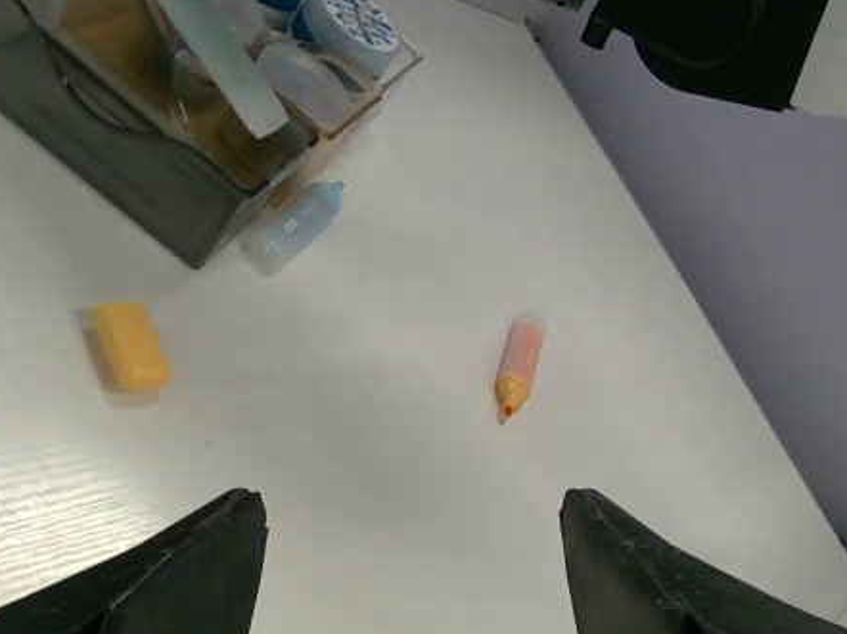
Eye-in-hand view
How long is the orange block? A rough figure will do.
4 cm
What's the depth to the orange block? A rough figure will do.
32 cm
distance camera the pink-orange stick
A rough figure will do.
50 cm
